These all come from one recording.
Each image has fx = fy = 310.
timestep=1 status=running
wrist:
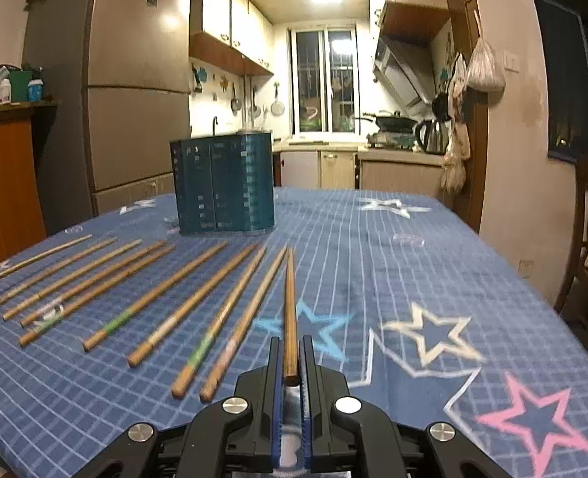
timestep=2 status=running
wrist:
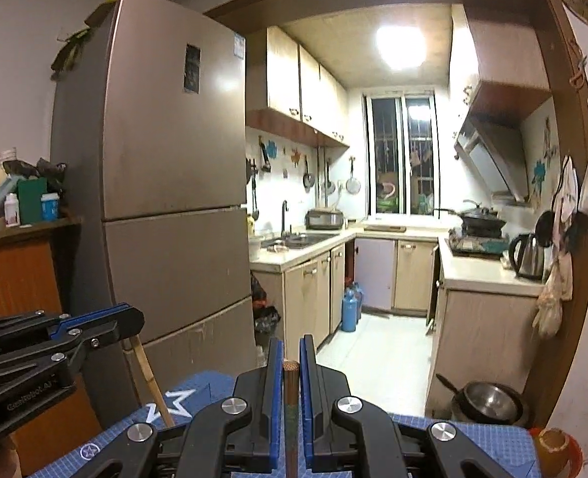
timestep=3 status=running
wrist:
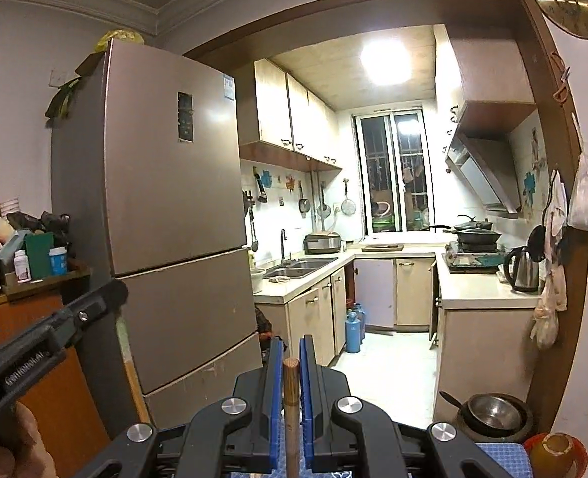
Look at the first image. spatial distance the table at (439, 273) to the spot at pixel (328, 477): 9.1in
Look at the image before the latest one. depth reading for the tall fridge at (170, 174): 32.2in
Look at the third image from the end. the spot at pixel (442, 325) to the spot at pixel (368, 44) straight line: 143.1in
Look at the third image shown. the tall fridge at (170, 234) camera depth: 33.9in
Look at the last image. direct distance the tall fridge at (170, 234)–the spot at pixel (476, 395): 58.1in
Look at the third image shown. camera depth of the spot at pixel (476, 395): 44.8in
